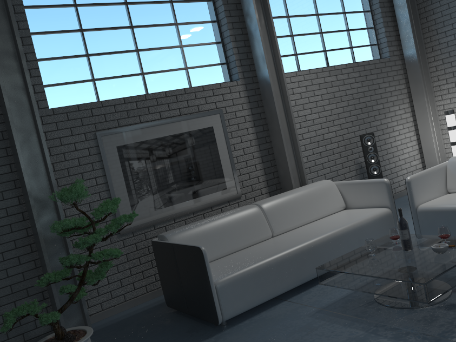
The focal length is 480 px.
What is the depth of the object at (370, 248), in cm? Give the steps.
Edge pixels: (366, 238), (374, 255)
Actual span ~ 13.9 cm
Span in the image = sqrt((374 - 366)**2 + (255 - 238)**2) = 19 px
Distance = focal length * actual span / span in the image = 480 * 13.9 / 19 = 351.2 cm
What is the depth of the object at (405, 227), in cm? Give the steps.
Edge pixels: (399, 208), (407, 251)
Actual span ~ 31.9 cm
Span in the image = sqrt((407 - 399)**2 + (251 - 208)**2) = 44 px
Distance = focal length * actual span / span in the image = 480 * 31.9 / 44 = 348.0 cm
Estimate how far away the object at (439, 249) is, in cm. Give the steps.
Edge pixels: (431, 248), (448, 246)
Actual span ~ 11.7 cm
Span in the image = sqrt((448 - 431)**2 + (248 - 246)**2) = 17 px
Distance = focal length * actual span / span in the image = 480 * 11.7 / 17 = 330.4 cm
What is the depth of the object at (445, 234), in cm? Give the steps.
Edge pixels: (446, 225), (446, 243)
Actual span ~ 12.6 cm
Span in the image = 243 - 225 = 18 px
Distance = focal length * actual span / span in the image = 480 * 12.6 / 18 = 336.0 cm
